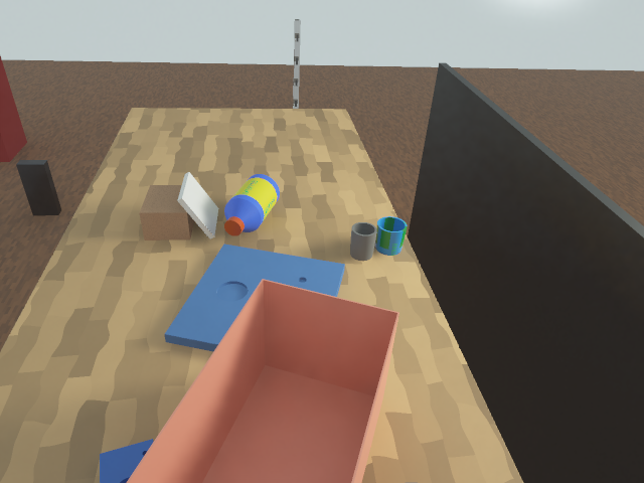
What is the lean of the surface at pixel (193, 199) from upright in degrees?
31

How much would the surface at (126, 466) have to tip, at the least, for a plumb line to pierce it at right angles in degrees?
0

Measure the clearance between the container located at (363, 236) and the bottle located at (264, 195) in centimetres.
16

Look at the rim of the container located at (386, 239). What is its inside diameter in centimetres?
4

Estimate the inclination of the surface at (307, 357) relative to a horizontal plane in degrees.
90

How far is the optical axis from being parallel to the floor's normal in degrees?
55

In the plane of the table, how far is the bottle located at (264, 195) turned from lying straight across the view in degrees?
75

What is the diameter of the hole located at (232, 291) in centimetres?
4

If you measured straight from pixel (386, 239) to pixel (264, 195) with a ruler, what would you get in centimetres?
23

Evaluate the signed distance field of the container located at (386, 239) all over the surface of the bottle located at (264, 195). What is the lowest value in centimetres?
19

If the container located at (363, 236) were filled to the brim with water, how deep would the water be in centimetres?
5

